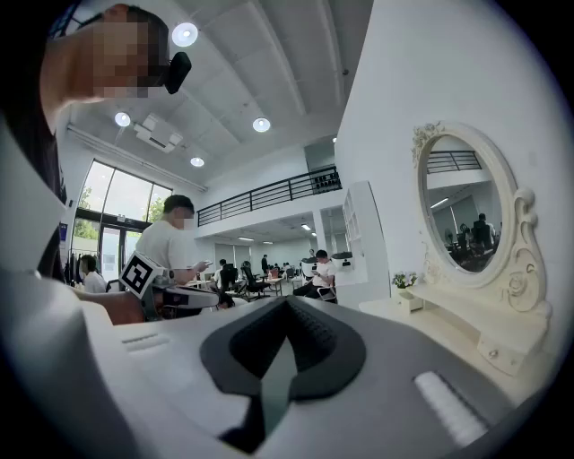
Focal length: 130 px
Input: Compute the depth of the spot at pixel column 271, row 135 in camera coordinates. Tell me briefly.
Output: The camera is 4.58 m from the spot at pixel column 271, row 135.
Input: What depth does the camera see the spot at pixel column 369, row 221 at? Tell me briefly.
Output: Roughly 1.40 m from the viewpoint.
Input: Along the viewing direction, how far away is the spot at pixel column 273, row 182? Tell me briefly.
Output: The spot at pixel column 273, row 182 sits about 4.73 m away.
